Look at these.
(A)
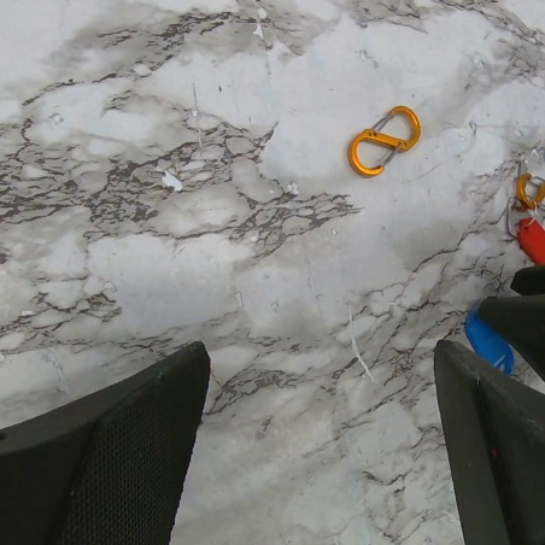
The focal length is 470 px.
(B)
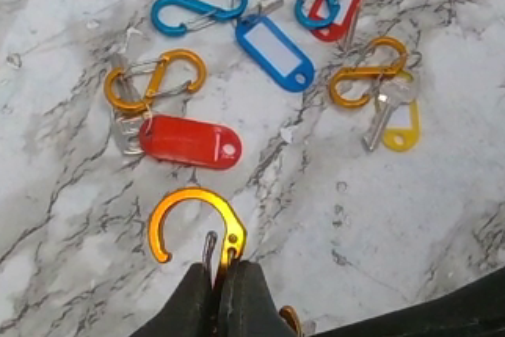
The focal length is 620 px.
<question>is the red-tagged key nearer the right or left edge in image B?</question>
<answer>left</answer>
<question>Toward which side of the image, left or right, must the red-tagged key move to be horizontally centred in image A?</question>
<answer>left</answer>
